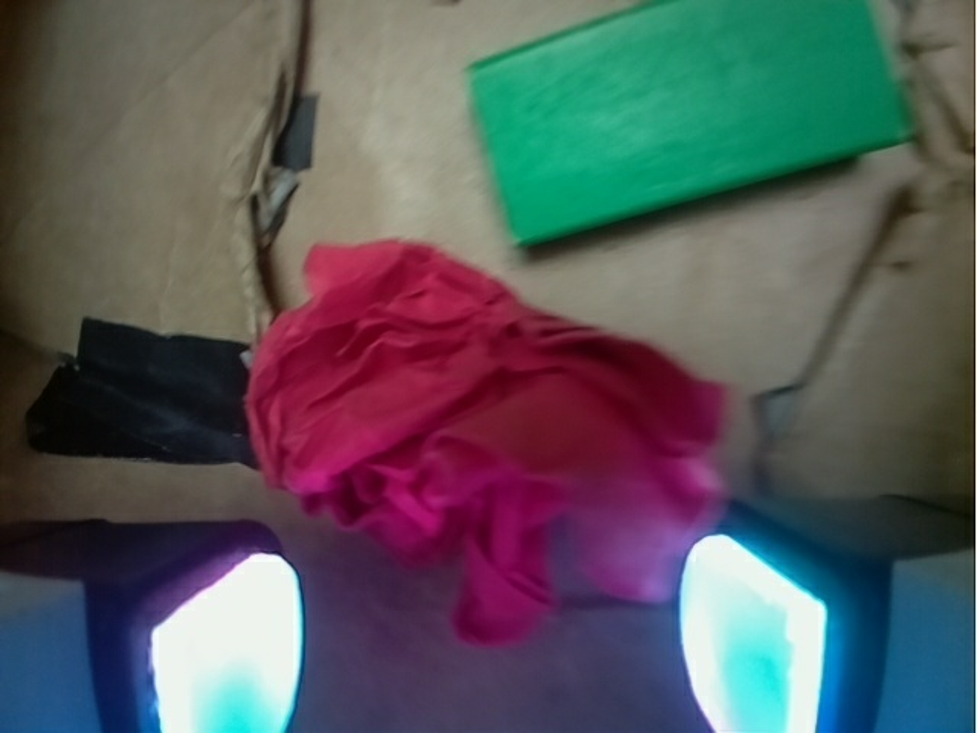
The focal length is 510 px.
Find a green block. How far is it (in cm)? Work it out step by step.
Pixel: (649, 107)
Endpoints: (488, 152), (879, 44)
Apparent span = sqrt((879 - 488)^2 + (152 - 44)^2) = 406 px
True span: about 5.9 cm
Depth = focal length * true span / apparent span = 510 * 5.9 / 406 = 7.4 cm
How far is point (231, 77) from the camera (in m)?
0.090
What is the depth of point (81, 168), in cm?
9.9
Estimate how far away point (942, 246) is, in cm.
7.6
